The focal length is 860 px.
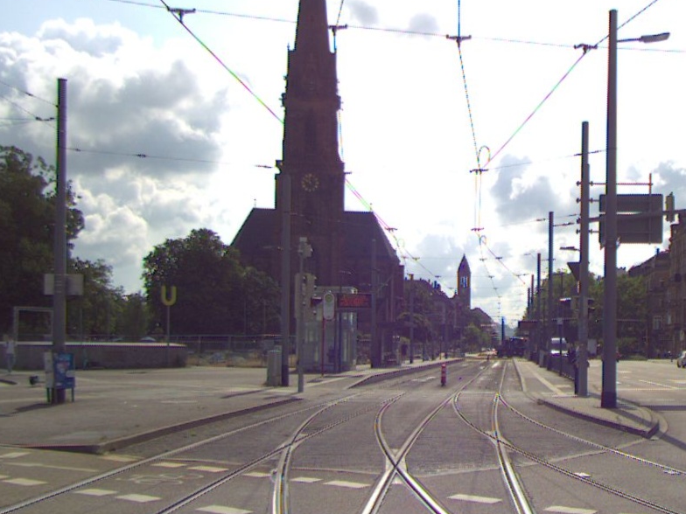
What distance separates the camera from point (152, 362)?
161 feet

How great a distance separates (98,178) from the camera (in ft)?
75.8

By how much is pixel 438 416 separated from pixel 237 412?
13.4 feet

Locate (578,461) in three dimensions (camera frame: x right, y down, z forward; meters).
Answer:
(3.00, 2.51, 10.55)

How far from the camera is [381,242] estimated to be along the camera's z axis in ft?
169

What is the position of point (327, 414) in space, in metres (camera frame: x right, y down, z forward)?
(-0.30, 3.23, 18.35)

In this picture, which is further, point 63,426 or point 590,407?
point 590,407

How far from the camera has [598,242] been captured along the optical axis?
26915mm

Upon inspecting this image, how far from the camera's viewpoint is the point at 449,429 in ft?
49.4

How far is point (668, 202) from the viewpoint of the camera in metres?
26.9

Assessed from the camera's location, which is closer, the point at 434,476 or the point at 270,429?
the point at 434,476

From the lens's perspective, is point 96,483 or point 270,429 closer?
point 96,483

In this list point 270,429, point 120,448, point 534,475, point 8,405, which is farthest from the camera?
point 8,405

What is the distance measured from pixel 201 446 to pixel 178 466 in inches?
77.1

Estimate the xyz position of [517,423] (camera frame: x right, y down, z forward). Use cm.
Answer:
(344, 314, 1647)

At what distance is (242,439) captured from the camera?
44.7 ft

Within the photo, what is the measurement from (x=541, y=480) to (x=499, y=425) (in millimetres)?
6757

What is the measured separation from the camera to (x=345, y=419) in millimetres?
17479

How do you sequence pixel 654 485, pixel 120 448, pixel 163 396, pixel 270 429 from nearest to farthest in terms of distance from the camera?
pixel 654 485, pixel 120 448, pixel 270 429, pixel 163 396

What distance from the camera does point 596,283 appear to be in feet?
87.8

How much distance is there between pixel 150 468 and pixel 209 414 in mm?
6668

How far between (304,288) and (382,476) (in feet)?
74.0

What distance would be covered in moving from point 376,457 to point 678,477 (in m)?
3.97
